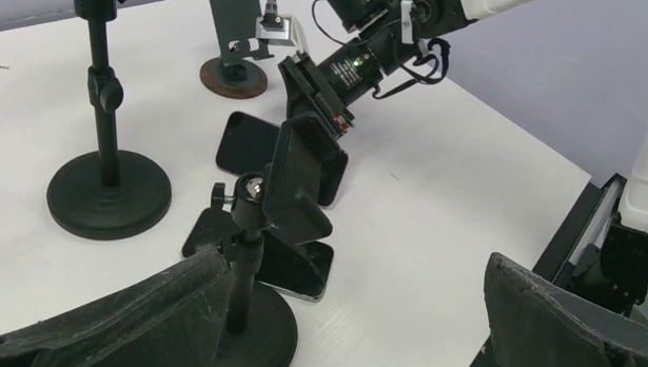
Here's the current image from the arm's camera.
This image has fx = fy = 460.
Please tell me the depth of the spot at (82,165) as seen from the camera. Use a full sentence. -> In this image, the depth of the spot at (82,165) is roughly 49.2 centimeters.
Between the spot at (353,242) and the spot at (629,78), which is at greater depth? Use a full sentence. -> Between the spot at (353,242) and the spot at (629,78), the object deeper in the scene is the spot at (629,78).
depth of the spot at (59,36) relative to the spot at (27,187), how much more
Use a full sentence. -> The spot at (59,36) sits deeper in the scene than the spot at (27,187), by 17.6 centimeters.
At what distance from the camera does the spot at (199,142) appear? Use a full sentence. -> From the lens, the spot at (199,142) is about 57.4 centimeters away.
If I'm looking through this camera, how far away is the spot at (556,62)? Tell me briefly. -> The camera depth at the spot at (556,62) is 72.6 centimeters.
